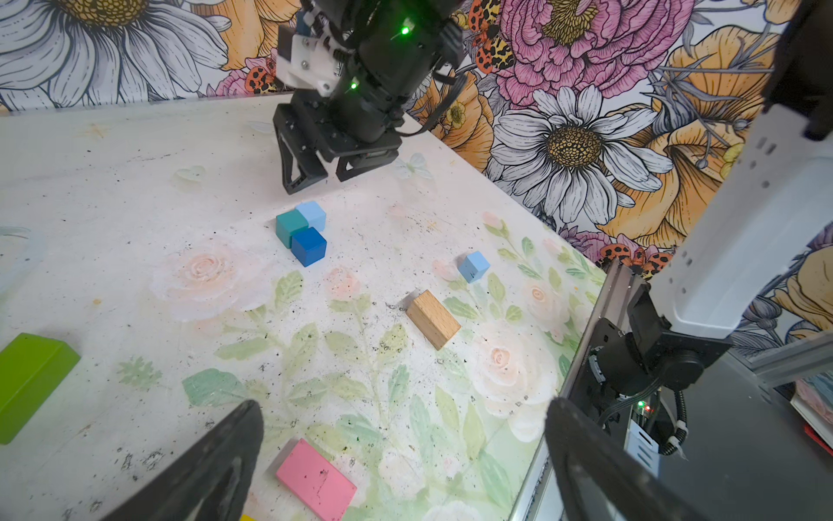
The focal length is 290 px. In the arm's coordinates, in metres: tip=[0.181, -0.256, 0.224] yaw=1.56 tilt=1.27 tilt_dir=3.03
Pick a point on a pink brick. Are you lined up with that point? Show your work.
Pink brick: pixel (315, 480)
Where the gripper would land, going straight down: (323, 505)
Error right in the image ≈ -0.009 m
Error up in the image ≈ 0.015 m
Image right, in the arm's axes = (cos(yaw), sin(yaw)) = (cos(1.56), sin(1.56)) = (0.011, 1.000)
Image up, in the arm's axes = (-sin(yaw), cos(yaw)) = (-1.000, 0.011)
Move = error right * image right + error up * image up = -0.009 * (0.011, 1.000) + 0.015 * (-1.000, 0.011) = (-0.015, -0.009) m
Target = tip + move = (0.181, -0.256) + (-0.015, -0.009) = (0.166, -0.265) m
Distance to move = sqrt((-0.015)^2 + (-0.009)^2) = 0.017 m
Lined up (within 0.02 m)? 0.017 < 0.02, so yes
